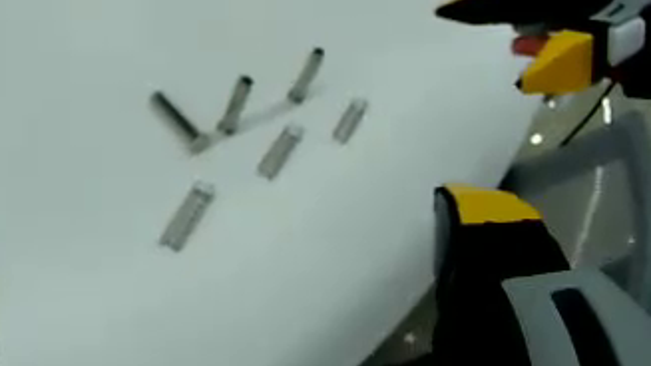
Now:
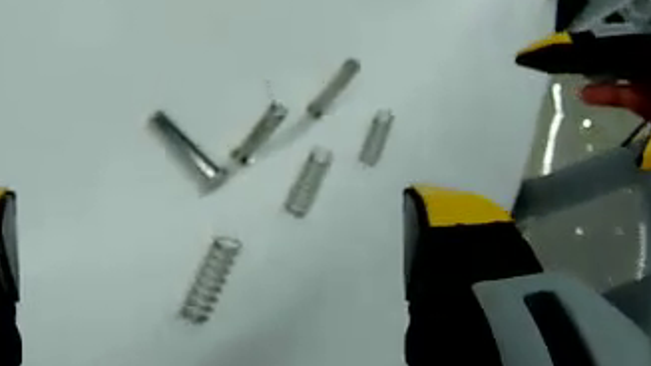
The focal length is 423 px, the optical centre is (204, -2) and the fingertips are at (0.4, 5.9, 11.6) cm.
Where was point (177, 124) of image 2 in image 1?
[172, 102]
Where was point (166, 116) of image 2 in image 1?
[163, 95]
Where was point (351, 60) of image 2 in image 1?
[318, 48]
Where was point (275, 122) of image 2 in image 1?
[246, 93]
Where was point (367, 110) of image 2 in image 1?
[343, 96]
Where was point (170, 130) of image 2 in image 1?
[166, 106]
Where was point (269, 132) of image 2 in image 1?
[243, 103]
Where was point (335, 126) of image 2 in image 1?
[311, 108]
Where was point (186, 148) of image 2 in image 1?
[178, 120]
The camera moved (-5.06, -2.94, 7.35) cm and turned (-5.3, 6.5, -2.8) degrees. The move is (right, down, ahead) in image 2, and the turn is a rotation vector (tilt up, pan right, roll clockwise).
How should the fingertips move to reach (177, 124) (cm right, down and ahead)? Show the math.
In image 1: (172, 102)
Lens distortion: small
Corrected for the turn = (172, 102) rotated by (5.3, -6.5, 2.8) degrees = (120, 60)
Disparity in y = 60 - 124 = -64 px
Pixels from centre = 60 - (-2) = 62 px
Depth = (focal length × move down - pixels from centre × move ahead) / disparity = (423 × (-2.94) - 62 × 7.35) / (-64) = (-1243.62 - 455.7) / (-64) = -1699.32 / (-64) = 26.6 cm
Right of the camera ≈ -1.7 cm
Down from the camera ≈ 8.2 cm
Offset = (right, down, depth) - fingertips = (-1.7, 8.2, 26.6) - (0.4, 5.9, 11.6) = (-2.1, 2.3, 15.0) cm
Between the fingers? no
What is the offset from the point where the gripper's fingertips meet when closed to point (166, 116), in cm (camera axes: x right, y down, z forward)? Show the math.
In image 1: (163, 95)
Lens distortion: small
Corrected for the turn = (163, 95) rotated by (5.3, -6.5, 2.8) degrees = (111, 53)
Disparity in y = 53 - 116 = -63 px
Pixels from centre = 53 - (-2) = 55 px
Depth = (focal length × move down - pixels from centre × move ahead) / disparity = (423 × (-2.94) - 55 × 7.35) / (-63) = (-1243.62 - 404.25) / (-63) = -1647.87 / (-63) = 26.2 cm
Right of the camera ≈ -2.4 cm
Down from the camera ≈ 7.6 cm
Offset = (right, down, depth) - fingertips = (-2.4, 7.6, 26.2) - (0.4, 5.9, 11.6) = (-2.8, 1.7, 14.6) cm
Between the fingers? no
